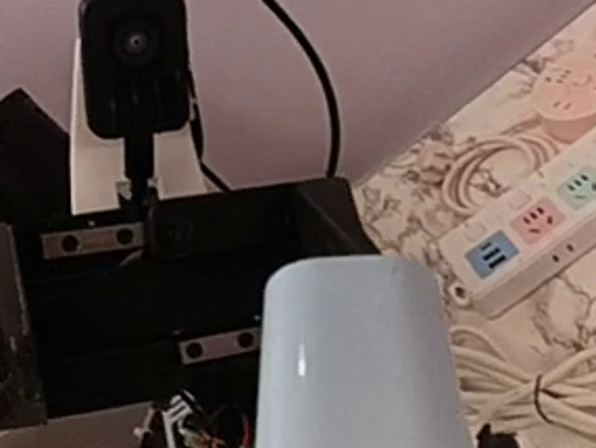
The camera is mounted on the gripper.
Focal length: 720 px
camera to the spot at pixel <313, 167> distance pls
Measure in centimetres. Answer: 79.3
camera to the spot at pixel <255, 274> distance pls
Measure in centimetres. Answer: 26.1
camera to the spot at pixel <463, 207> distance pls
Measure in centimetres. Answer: 60.6
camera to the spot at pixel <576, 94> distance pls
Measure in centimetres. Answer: 58.7
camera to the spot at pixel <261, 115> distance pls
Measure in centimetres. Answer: 75.0
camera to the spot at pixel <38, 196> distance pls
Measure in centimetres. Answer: 30.5
